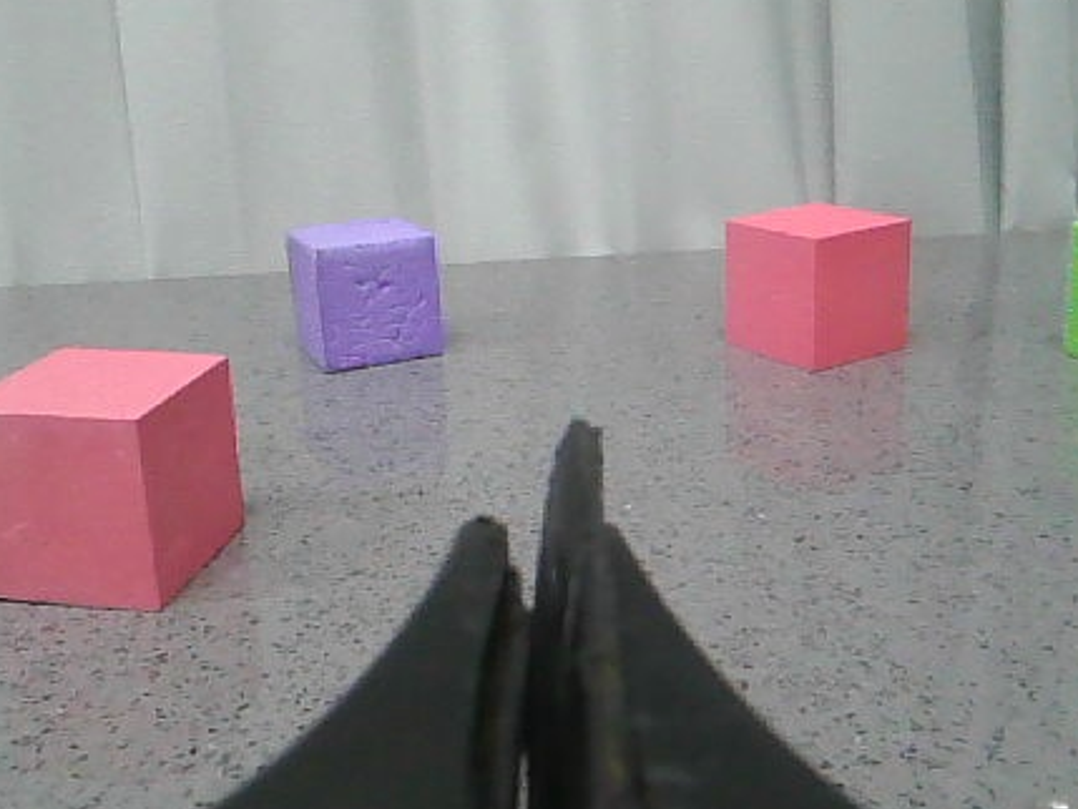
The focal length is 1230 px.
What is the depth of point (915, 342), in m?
0.588
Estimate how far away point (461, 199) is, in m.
0.790
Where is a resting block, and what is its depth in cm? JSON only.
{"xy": [94, 453], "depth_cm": 35.4}
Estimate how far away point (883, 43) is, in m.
0.760
